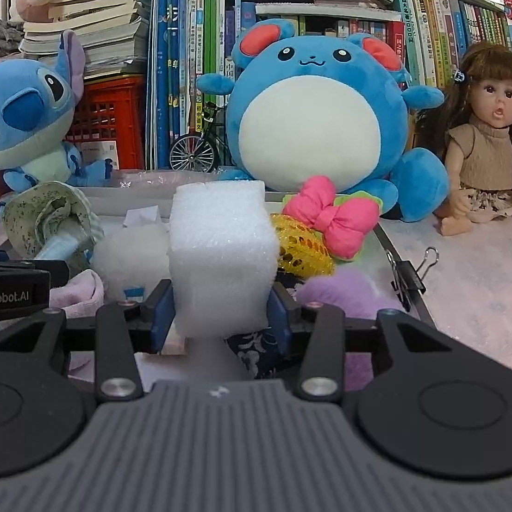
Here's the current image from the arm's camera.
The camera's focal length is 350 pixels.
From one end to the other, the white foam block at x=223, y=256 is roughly 0.07 meters.
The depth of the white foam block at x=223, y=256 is 0.12 meters.
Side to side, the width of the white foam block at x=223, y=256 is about 0.04 meters.
